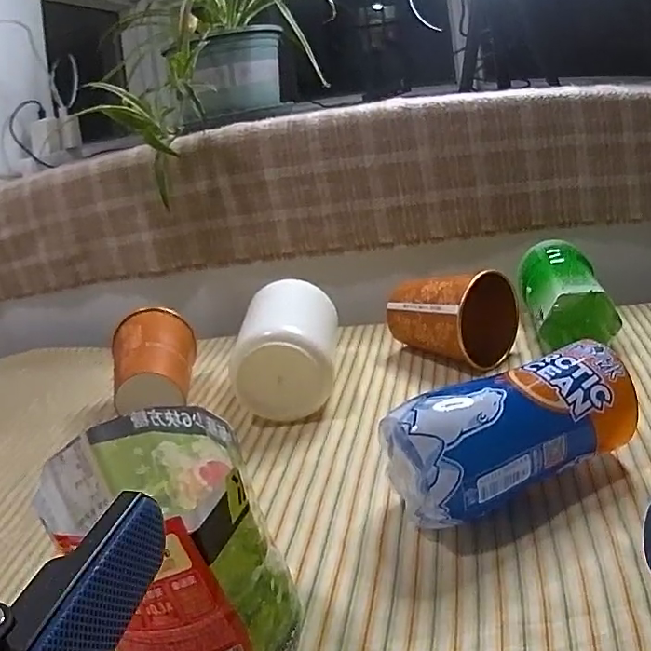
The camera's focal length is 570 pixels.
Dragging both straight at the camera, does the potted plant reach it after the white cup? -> yes
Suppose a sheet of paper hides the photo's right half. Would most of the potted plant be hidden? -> no
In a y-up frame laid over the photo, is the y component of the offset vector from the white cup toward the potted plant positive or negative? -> positive
